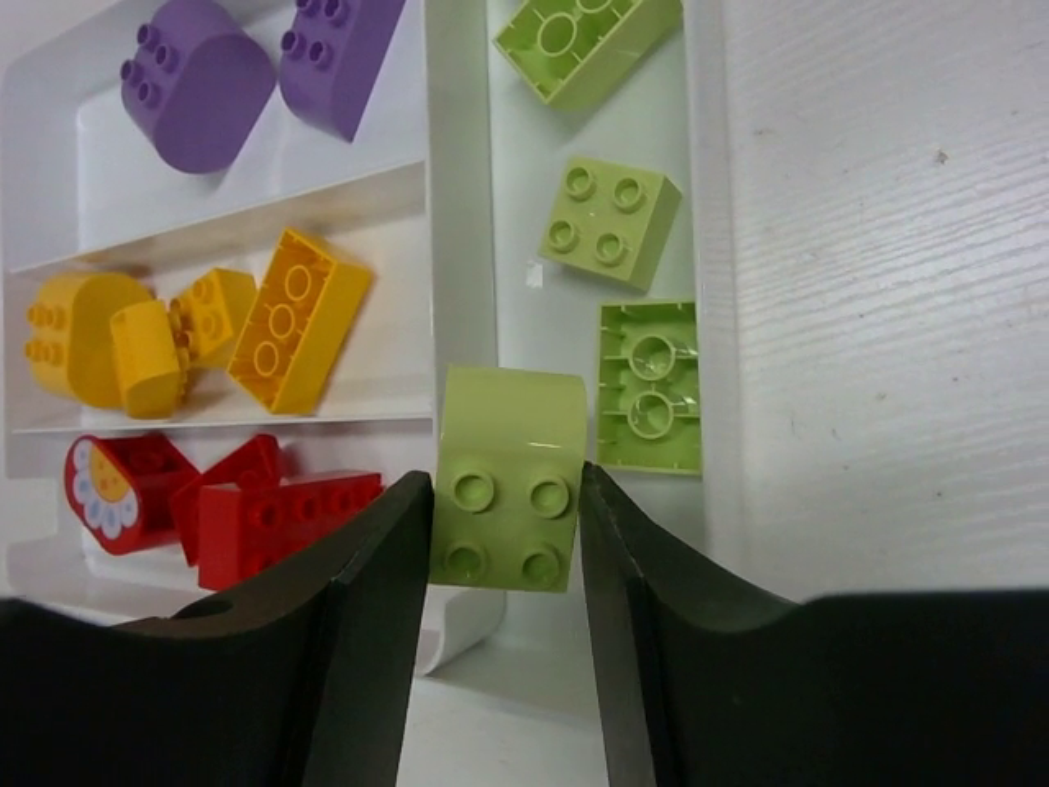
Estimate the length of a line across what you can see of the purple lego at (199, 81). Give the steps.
Real span ≈ 5.6 cm
Opposite edges: (146, 135), (246, 35)
Span in pixels = sqrt((246 - 146)^2 + (135 - 35)^2) = 141 px
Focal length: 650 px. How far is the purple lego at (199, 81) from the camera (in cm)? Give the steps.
Depth = focal length * real span / span in pixels = 650 * 5.6 / 141 = 25.8 cm
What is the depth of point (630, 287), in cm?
20.4
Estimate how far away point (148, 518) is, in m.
0.268
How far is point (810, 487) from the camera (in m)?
0.183
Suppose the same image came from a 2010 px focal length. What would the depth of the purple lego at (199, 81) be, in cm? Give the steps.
Depth = focal length * real span / span in pixels = 2010 * 5.6 / 141 = 79.8 cm
